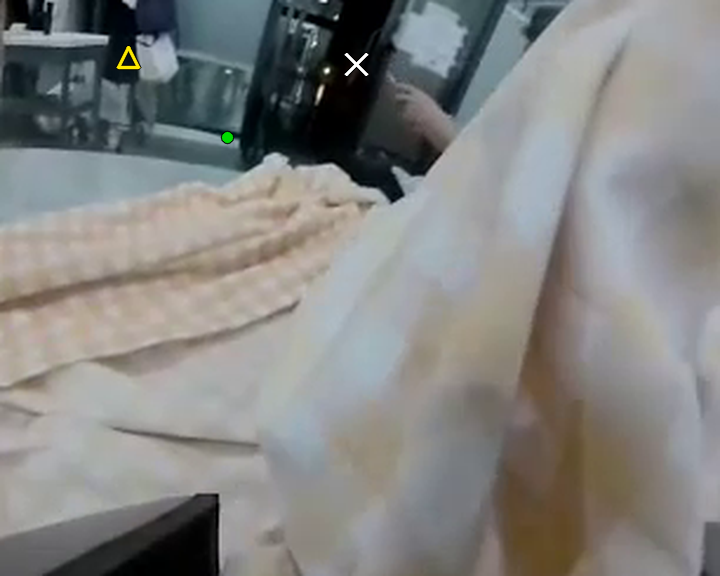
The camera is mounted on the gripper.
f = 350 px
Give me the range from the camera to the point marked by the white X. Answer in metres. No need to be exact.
2.7 metres

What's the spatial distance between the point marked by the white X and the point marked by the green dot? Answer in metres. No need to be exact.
1.2 metres

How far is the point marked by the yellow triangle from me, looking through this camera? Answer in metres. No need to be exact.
1.8 metres

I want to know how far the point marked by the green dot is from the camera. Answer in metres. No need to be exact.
2.9 metres

